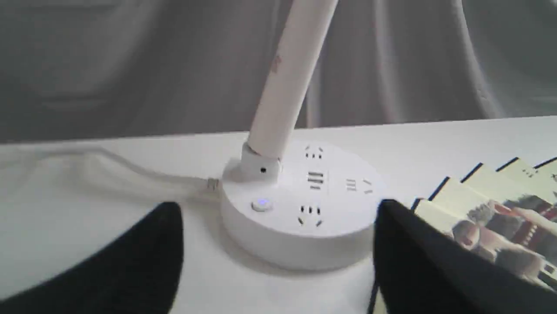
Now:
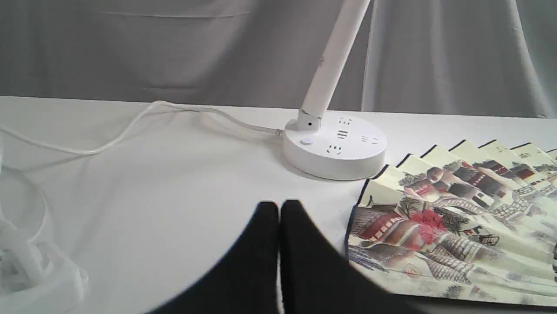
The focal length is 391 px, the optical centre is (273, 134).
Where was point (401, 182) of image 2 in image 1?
hidden
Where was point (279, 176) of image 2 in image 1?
[218, 278]
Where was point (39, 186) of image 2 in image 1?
out of view
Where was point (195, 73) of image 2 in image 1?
[103, 81]
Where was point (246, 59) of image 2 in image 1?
[167, 59]
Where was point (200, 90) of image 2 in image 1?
[113, 102]
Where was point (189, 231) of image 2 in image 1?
out of view
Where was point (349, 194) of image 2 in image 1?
[347, 300]
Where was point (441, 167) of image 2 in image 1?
[468, 217]
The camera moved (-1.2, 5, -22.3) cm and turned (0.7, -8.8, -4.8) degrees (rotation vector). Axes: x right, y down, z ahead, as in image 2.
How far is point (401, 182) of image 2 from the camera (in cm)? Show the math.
Same point in image 1: hidden, so can't triangulate
Depth ≈ 51.1 cm
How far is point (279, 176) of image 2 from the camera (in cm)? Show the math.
Same point in image 1: (218, 278)
Lens distortion: small
With the camera's turn undone = (218, 278) rotated by (-0.7, 8.8, 4.8) degrees = (266, 279)
Disparity in y = 279 - 176 = 103 px
Pixels from centre = 279 - 134 = 145 px
Depth = (focal length * move down - pixels from centre * move ahead) / disparity = (391 * 5 - 145 * (-22.3)) / 103 = (1955 - (-3233.5)) / 103 = 5188.5 / 103 = 50.4 cm
